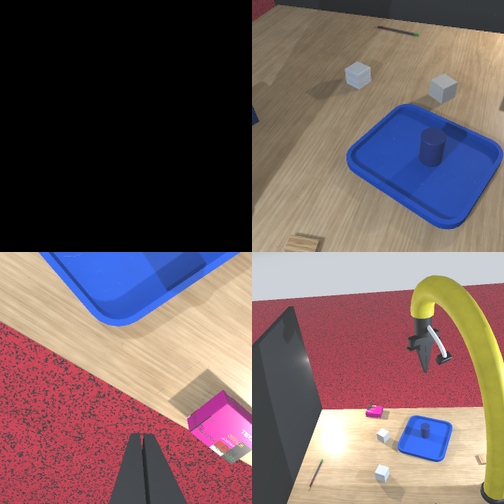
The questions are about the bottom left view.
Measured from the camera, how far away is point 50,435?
5.201ft

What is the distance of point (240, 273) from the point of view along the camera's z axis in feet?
1.41

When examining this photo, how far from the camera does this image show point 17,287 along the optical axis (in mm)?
436

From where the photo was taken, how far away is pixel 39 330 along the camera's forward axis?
1.518 ft

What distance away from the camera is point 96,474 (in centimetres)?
169.1

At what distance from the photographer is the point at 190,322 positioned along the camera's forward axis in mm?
458

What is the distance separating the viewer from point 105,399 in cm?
149.8

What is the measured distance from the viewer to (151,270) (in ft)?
1.39

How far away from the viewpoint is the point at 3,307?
1.470ft
